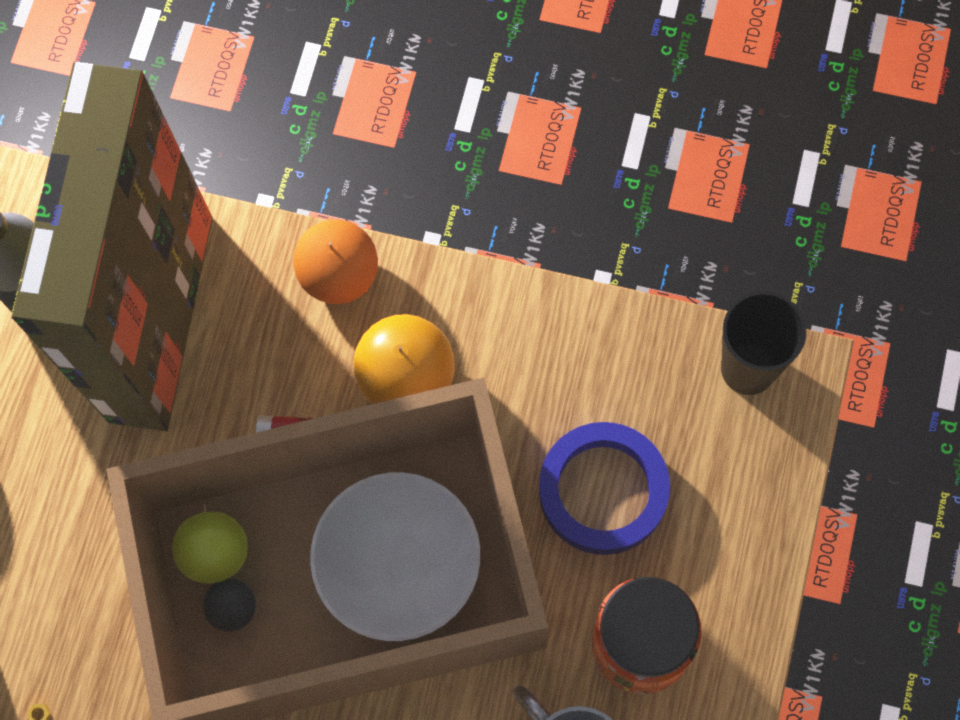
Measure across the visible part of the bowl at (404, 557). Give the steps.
Physical size ≈ 13.5 cm
Edge pixels: (311, 557), (479, 557)
Size in the image = 479 - 311 = 168 px
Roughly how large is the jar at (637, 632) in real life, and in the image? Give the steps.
Physical size ≈ 7.9 cm
Edge pixels: (596, 618), (696, 652)
Size in the image = √((696 - 596)² + (652 - 618)²) = 106 px
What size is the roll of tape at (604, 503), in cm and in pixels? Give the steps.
Physical size ≈ 11.0 cm
Edge pixels: (604, 422), (604, 554)
Size in the image = 554 - 422 = 132 px
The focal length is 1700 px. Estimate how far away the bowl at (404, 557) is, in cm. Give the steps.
Distance = focal length · physical size / size in the image = 1700 · 13.5 / 168 = 136.6 cm
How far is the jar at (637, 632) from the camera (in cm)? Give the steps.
Distance = focal length · physical size / size in the image = 1700 · 7.9 / 106 = 126.7 cm
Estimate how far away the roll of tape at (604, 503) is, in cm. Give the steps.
Distance = focal length · physical size / size in the image = 1700 · 11.0 / 132 = 141.7 cm
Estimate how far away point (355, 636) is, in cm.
138.5
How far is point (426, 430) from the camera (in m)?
1.386
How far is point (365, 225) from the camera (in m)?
2.218
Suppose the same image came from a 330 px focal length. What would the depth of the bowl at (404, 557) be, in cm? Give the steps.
Distance = focal length · physical size / size in the image = 330 · 13.5 / 168 = 26.5 cm
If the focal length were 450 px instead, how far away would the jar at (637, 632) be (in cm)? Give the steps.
Distance = focal length · physical size / size in the image = 450 · 7.9 / 106 = 33.5 cm
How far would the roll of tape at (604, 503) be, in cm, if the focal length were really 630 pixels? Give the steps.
Distance = focal length · physical size / size in the image = 630 · 11.0 / 132 = 52.5 cm
